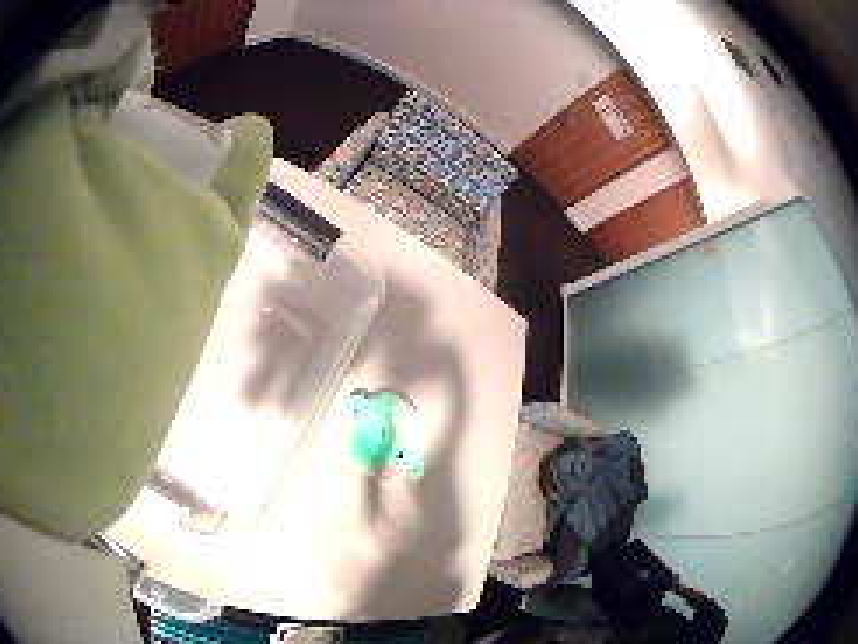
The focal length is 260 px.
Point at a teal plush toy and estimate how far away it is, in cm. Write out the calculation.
Position in the image: (386, 418)
Edges: (386, 390), (386, 470)
Apparent span = 470 - 390 = 80 px
True span ≈ 12.3 cm
Distance from the camera = focal length · true span / apparent span = 260 · 12.3 / 80 = 40.0 cm
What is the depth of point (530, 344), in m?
2.101
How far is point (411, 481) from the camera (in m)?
0.470
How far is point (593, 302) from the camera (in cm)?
225.7
